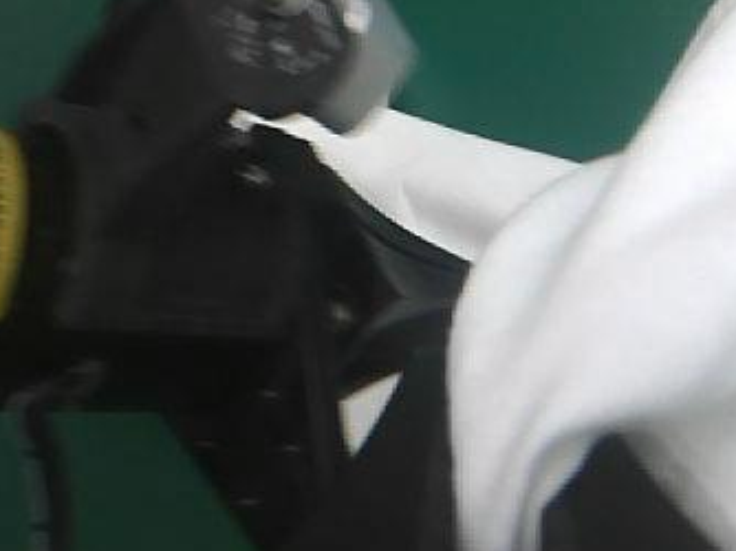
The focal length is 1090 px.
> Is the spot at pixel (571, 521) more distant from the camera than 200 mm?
no
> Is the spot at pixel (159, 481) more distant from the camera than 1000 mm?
no
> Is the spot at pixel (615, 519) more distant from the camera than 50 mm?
yes
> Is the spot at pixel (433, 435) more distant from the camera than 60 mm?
yes
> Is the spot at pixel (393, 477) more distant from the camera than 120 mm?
no
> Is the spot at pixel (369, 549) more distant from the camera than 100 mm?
no
